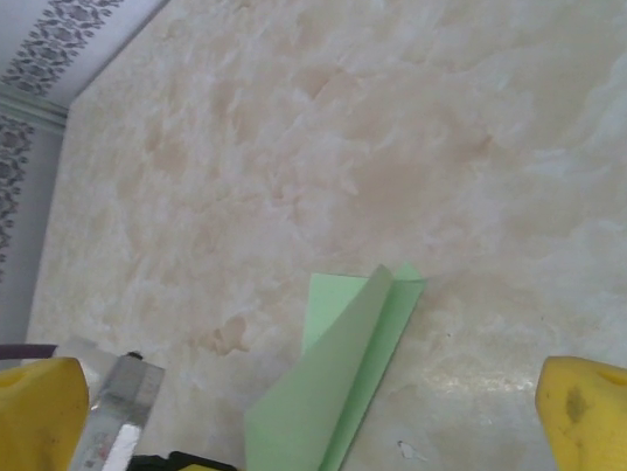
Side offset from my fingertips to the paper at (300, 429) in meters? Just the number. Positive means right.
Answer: -0.005
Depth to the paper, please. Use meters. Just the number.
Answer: 0.236
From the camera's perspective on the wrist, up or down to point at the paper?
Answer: down
